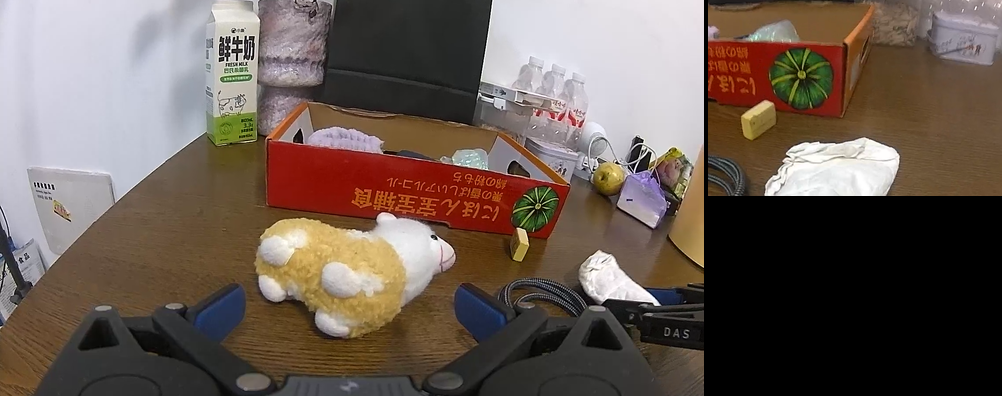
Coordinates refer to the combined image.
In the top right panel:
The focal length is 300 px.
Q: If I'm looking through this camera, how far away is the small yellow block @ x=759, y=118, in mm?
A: Around 246 mm.
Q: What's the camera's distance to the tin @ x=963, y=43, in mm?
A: Around 413 mm.
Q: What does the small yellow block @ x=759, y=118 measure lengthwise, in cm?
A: Around 3.4 cm.
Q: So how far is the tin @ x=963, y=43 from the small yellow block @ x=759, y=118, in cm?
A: Around 34.0 cm.
